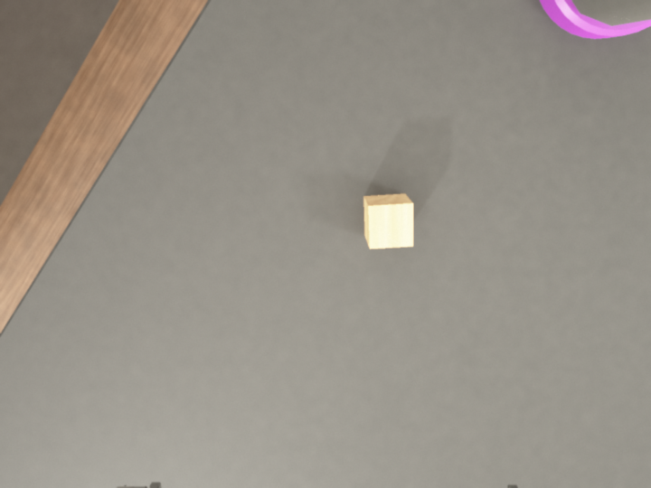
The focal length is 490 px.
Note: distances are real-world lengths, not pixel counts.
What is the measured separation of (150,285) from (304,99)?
0.545 ft

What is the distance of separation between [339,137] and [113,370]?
0.779 feet

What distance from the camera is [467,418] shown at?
390mm

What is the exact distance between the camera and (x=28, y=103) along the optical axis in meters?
0.97

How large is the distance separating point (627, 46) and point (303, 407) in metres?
0.33

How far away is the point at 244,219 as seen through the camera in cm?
33.5

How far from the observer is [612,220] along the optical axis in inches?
13.49

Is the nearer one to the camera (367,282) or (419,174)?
(419,174)

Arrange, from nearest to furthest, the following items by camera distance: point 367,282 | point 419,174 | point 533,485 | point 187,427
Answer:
point 419,174
point 367,282
point 187,427
point 533,485

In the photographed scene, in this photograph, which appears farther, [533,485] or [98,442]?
[533,485]

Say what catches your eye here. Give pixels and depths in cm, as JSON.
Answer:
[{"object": "block", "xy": [389, 220], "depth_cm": 30.9}]

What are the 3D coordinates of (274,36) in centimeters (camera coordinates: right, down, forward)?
(-3.1, -12.6, 30.0)

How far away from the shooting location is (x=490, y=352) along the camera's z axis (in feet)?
1.22

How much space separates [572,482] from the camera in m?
0.41

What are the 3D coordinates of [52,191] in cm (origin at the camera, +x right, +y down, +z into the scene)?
(-63.9, -12.4, 116.0)

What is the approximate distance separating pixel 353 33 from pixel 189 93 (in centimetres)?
10.7

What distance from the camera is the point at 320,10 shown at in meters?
0.30

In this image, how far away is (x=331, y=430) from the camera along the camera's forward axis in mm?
390
